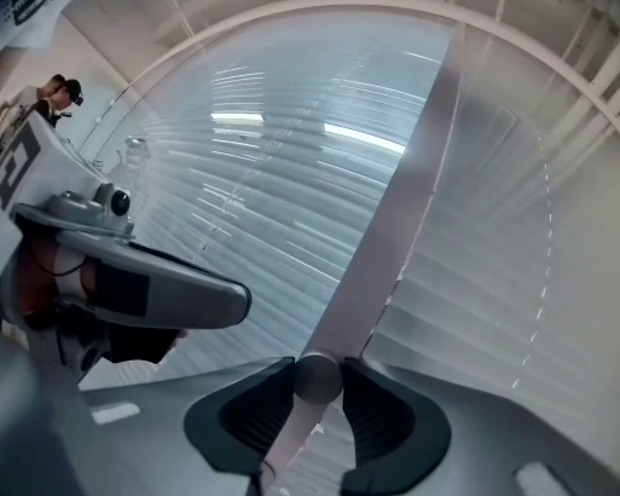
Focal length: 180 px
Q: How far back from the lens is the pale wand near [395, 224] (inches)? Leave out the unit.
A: 4.7
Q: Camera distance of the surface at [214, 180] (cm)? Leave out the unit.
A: 26.6
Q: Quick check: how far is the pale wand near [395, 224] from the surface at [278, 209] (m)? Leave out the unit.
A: 0.138
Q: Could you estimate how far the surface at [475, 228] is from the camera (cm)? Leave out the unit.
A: 15.1
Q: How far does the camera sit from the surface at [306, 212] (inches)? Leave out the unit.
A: 8.1
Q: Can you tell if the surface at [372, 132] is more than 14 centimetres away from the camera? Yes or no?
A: Yes.
